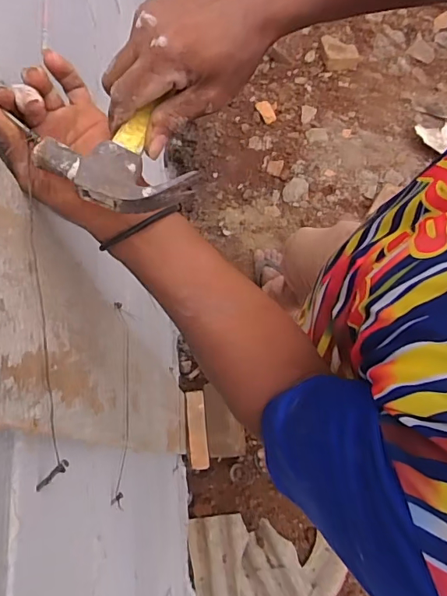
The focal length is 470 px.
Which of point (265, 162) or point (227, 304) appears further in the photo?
point (265, 162)

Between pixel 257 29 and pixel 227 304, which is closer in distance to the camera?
pixel 257 29

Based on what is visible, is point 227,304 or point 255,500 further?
point 255,500

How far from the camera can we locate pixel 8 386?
0.30 metres

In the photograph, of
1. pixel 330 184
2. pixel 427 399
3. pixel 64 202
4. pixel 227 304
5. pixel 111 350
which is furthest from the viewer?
pixel 330 184

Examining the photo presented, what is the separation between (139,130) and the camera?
327mm

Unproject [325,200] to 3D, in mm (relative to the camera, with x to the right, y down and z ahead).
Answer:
(310, -295, 1411)

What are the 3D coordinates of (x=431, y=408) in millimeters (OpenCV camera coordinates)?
(87, 46, 196)

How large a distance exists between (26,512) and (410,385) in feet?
0.97

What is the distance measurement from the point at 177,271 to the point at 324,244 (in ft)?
1.65

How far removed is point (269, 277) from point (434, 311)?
3.634 ft

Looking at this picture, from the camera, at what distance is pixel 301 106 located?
58.90 inches

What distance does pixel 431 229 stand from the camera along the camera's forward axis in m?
0.26

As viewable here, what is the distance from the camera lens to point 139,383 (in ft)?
2.37

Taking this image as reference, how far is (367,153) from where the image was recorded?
4.720ft

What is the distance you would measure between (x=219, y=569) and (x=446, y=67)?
5.561ft

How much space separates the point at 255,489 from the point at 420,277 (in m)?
1.18

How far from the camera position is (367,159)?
1.44 metres

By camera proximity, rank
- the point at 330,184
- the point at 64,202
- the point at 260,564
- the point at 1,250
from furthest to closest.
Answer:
the point at 330,184 → the point at 260,564 → the point at 64,202 → the point at 1,250

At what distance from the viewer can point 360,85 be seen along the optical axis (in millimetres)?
1499

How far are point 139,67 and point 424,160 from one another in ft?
4.42

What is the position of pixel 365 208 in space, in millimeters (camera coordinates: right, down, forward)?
(427, -270, 1402)

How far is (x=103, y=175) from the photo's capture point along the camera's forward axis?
1.012 feet
